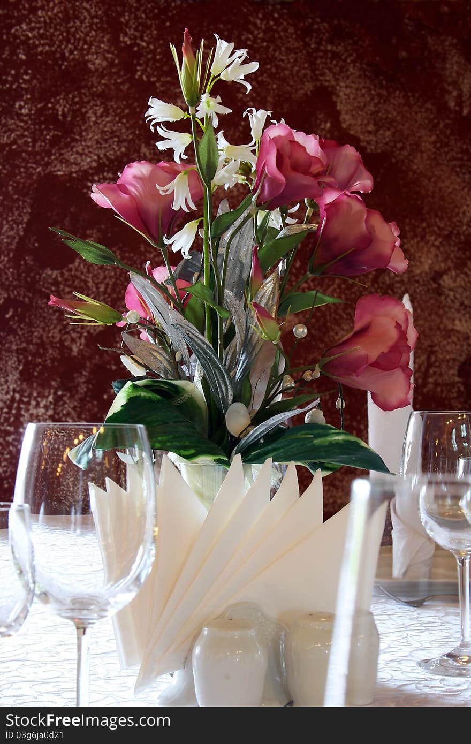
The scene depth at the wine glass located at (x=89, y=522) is 73 centimeters.
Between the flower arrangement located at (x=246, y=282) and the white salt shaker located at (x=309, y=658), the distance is 31 centimeters.
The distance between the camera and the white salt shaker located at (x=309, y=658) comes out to 82 centimeters.
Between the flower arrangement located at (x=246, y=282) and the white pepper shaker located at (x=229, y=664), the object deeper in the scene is the flower arrangement.
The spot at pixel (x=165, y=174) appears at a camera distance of 97 centimeters.
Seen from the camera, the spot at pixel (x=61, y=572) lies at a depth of 73 centimeters.
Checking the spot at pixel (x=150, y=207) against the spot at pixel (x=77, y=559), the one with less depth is the spot at pixel (x=77, y=559).
